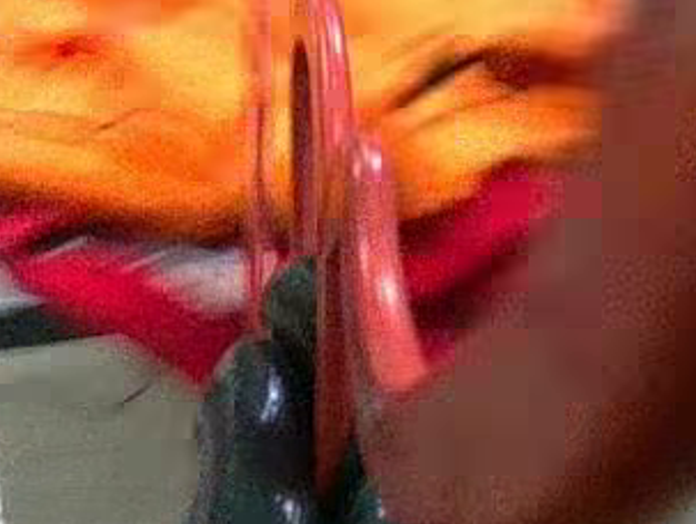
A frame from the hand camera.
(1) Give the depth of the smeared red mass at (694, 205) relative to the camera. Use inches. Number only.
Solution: 2.6
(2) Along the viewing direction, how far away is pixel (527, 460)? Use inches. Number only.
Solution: 2.6
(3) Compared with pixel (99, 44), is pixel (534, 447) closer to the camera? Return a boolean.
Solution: true
